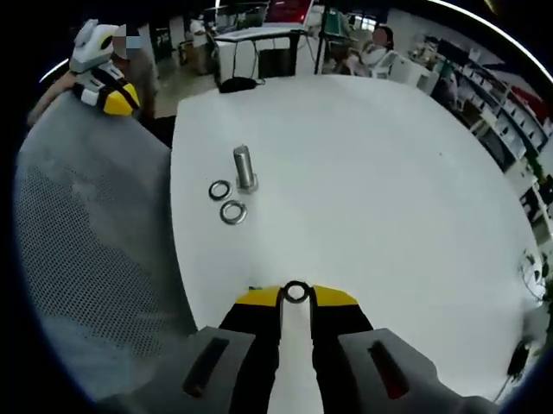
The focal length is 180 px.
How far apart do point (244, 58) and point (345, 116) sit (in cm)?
199.8

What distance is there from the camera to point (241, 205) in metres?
0.24

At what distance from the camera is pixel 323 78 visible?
0.54 metres

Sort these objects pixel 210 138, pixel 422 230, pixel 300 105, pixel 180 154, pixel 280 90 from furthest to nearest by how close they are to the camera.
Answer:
pixel 280 90, pixel 300 105, pixel 210 138, pixel 180 154, pixel 422 230

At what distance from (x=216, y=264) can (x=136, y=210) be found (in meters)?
0.15

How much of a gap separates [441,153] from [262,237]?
0.51m

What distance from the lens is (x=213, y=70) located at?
2.60m

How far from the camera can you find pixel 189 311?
0.17 metres

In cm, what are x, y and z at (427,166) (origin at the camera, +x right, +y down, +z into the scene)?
(31.4, -9.2, 32.2)

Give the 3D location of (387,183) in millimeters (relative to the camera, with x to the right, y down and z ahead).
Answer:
(170, -40, 282)

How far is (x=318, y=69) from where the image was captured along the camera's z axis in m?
1.79

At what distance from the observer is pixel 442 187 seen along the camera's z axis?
29.3 centimetres

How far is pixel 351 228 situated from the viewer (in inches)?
9.22

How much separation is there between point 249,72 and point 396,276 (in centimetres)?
235.0

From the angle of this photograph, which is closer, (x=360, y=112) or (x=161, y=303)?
(x=161, y=303)

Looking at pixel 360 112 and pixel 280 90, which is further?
pixel 280 90

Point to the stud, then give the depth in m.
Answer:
(244,167), 0.216 m

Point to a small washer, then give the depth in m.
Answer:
(296, 292), 0.188 m

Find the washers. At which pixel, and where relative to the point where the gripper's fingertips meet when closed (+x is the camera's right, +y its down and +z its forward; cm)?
[224,216], offset (-9.8, -4.3, 10.6)

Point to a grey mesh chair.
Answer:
(86, 259)

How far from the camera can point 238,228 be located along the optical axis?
0.23 m
